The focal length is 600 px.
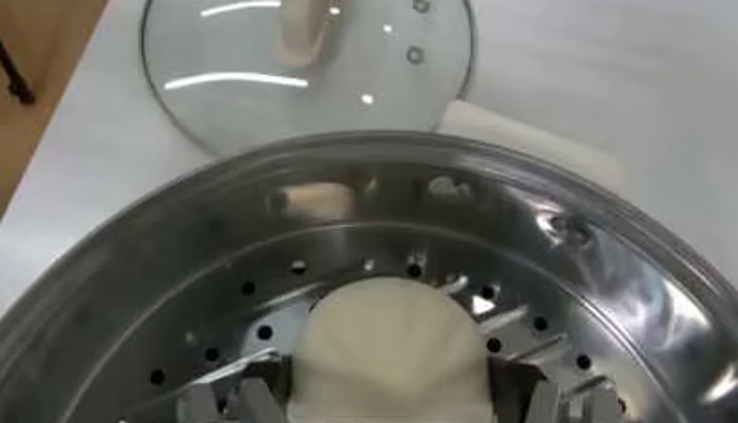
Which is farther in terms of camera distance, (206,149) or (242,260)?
(206,149)

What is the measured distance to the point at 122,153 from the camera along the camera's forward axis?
46.6 cm

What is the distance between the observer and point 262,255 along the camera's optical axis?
27.7 centimetres

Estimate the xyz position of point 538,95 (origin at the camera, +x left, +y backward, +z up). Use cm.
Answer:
(-14.2, -50.4, 9.7)

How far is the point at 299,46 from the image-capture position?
1.535 feet

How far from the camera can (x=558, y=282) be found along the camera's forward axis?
0.270 meters

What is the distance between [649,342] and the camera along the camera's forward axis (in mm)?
247

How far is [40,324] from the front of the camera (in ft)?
0.646

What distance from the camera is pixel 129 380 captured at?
25.1 cm

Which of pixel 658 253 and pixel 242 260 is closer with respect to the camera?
pixel 658 253

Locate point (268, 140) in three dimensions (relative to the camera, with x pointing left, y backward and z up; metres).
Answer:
(0.080, -0.471, 0.056)

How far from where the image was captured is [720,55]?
534 mm

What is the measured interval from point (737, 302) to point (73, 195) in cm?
43.1

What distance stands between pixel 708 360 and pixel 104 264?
0.720ft

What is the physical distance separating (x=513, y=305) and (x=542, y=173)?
0.075 meters

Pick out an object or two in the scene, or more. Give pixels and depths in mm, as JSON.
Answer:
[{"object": "bun", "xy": [388, 351], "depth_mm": 231}]

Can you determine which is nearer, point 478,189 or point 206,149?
point 478,189

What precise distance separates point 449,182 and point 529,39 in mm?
334
